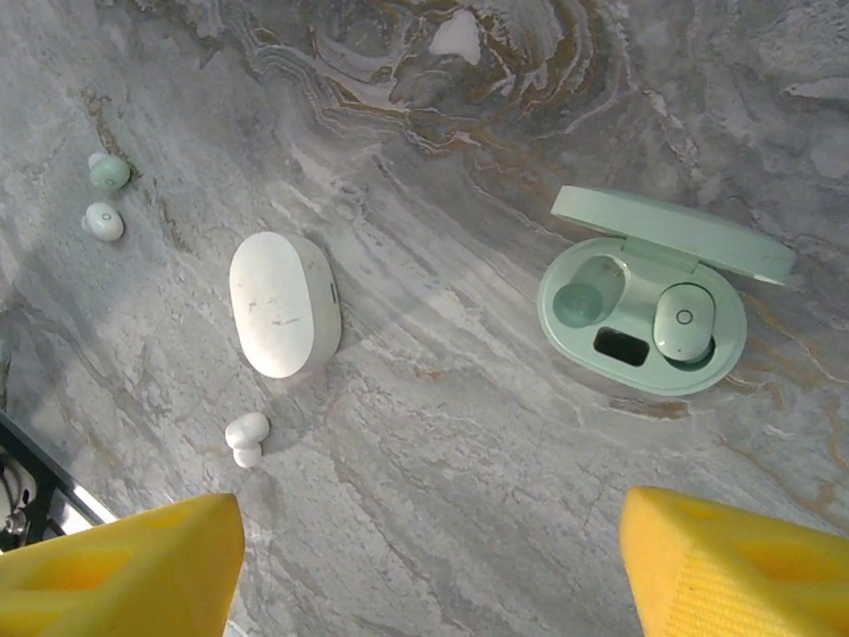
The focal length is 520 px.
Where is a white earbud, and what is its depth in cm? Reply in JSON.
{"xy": [248, 430], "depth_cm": 23.5}
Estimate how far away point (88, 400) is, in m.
0.304
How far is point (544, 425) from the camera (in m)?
0.186
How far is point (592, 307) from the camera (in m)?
0.159
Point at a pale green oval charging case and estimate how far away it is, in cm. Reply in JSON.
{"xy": [597, 321], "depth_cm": 15.8}
